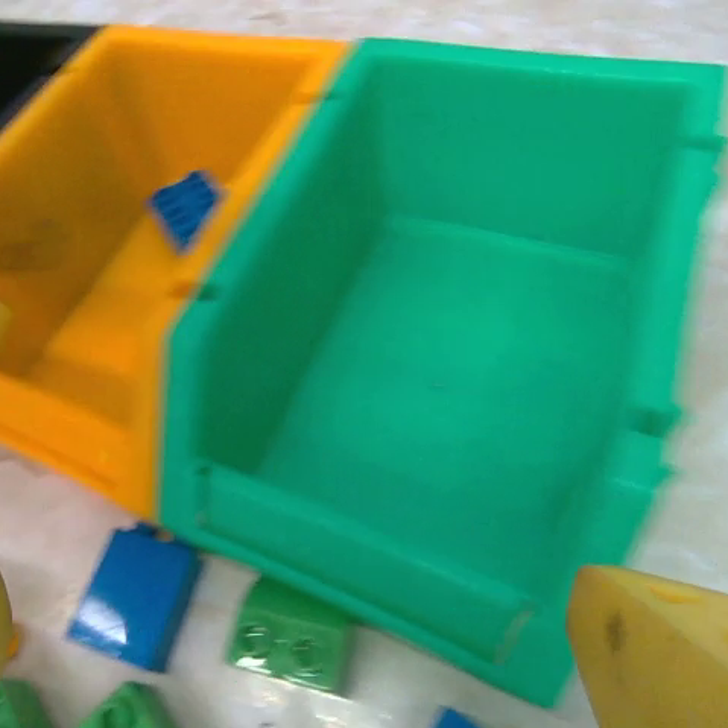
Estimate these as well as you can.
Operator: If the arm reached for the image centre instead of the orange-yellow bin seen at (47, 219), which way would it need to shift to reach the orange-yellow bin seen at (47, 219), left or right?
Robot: Left.
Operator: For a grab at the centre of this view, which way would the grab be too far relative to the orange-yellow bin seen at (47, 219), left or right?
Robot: Right.
